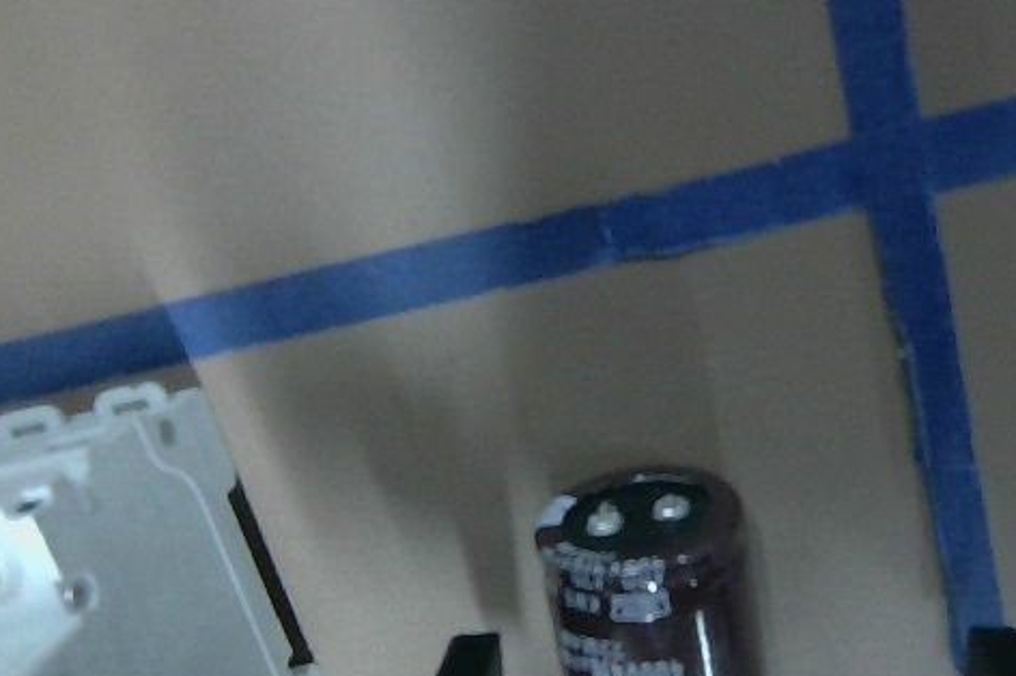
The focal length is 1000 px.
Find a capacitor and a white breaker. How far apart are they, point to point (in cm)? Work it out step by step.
Capacitor: pixel (659, 646), depth ≈ 13.4 cm
White breaker: pixel (85, 636), depth ≈ 12.1 cm
Offset in the image plane ≈ 7.0 cm
Depth offset = 13.4 − 12.1 = 1.3 cm
Total distance = √(offset in the image plane² + depth offset²) = √(7.0² + 1.3²) = 7.1 cm
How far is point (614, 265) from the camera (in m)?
0.15
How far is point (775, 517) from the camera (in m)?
0.16
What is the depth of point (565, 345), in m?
0.15
